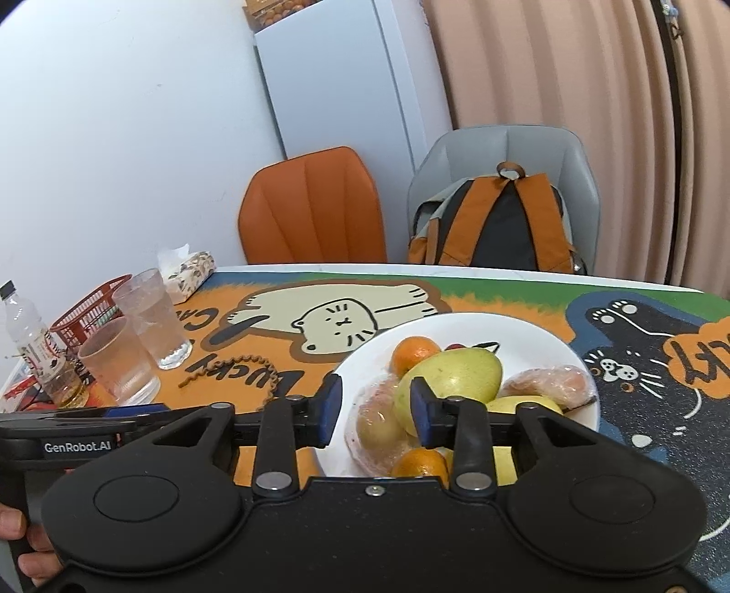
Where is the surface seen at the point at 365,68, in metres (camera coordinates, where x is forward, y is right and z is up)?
(0.877, -0.030, 0.720)

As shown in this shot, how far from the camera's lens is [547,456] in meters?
0.061

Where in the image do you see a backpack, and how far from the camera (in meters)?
(497, 228), 0.632 meters

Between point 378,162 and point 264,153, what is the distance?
427mm

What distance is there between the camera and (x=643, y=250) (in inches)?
44.50

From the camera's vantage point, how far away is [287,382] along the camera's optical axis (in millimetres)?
337

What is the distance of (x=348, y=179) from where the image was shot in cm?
100.6

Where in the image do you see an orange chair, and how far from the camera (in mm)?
(315, 210), 1083 mm

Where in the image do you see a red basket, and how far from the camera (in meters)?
(87, 313), 0.494 meters

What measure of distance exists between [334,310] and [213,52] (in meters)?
1.052

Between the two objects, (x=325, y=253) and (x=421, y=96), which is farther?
(x=325, y=253)

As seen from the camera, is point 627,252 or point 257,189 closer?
point 257,189

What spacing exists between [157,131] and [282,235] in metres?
0.544

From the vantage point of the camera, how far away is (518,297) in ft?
1.236

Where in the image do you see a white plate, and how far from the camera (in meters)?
(539, 340), 0.256 meters

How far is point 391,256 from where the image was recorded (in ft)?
3.741

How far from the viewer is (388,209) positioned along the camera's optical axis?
1.104 meters

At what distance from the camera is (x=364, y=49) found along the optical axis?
2.756 ft

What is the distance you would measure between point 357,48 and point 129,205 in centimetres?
80.8

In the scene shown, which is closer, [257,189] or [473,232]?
[473,232]

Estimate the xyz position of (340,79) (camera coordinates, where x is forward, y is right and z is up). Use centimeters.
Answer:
(92.4, -11.2, 71.0)
